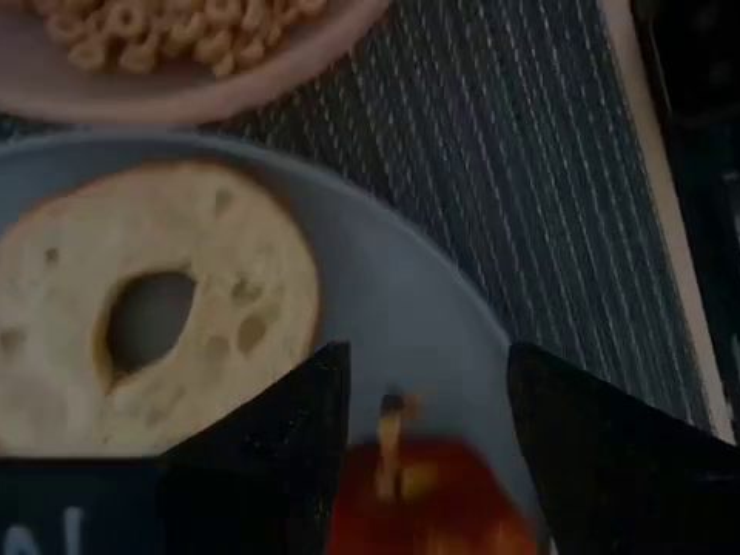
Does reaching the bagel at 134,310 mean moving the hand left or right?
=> left
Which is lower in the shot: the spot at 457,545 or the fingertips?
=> the spot at 457,545
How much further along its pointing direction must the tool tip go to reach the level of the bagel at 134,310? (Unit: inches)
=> 1.8 in
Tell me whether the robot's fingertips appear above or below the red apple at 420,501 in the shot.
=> above
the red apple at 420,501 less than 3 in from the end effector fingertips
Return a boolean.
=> true
